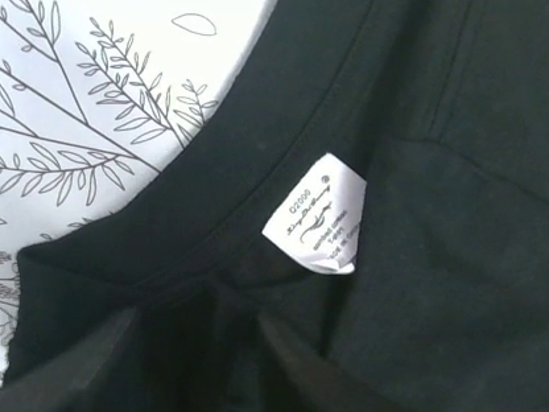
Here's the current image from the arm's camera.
> A puck slides from the black cloth at pixel column 457, row 68 horizontally toward the right border of the image. Will it go over the image's central vertical line?
no
> From the middle of the image, which direction, right or left, should a sideways sweep go so that it reaches the border having never met the black cloth at pixel column 457, row 68?
left
